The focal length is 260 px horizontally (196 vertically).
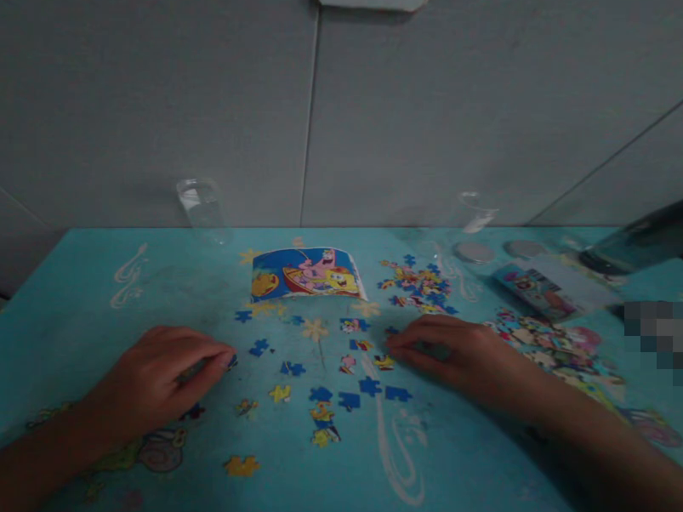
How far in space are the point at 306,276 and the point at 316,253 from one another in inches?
2.07

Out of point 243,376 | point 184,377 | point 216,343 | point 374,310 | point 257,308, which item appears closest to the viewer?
point 184,377

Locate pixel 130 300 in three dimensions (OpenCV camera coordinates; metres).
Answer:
(-0.262, 0.072, 0.282)

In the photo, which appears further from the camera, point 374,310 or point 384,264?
point 384,264

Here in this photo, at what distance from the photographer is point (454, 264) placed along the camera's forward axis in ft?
1.408

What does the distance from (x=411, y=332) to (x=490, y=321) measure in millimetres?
143

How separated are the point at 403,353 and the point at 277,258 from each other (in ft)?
0.699

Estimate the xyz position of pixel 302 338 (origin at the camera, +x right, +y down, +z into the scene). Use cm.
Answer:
(-4.4, 12.5, 29.1)

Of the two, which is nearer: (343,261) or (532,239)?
(343,261)

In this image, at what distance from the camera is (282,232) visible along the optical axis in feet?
1.426

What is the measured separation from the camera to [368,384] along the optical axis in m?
0.265

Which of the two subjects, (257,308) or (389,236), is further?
(389,236)

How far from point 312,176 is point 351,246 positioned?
0.492 feet

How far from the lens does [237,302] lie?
1.019 feet

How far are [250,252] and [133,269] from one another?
164 millimetres

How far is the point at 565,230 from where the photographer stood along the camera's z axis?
56.3 cm

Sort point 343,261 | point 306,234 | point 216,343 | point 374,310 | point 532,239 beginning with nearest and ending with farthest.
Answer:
point 216,343 < point 374,310 < point 343,261 < point 306,234 < point 532,239

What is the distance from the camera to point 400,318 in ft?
1.108

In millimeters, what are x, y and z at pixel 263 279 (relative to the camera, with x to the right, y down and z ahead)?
(-102, 41, 330)

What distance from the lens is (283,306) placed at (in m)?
0.319

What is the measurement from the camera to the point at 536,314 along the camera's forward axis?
37.4 centimetres

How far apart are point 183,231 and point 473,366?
437mm

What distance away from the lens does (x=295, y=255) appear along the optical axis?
35.8 centimetres
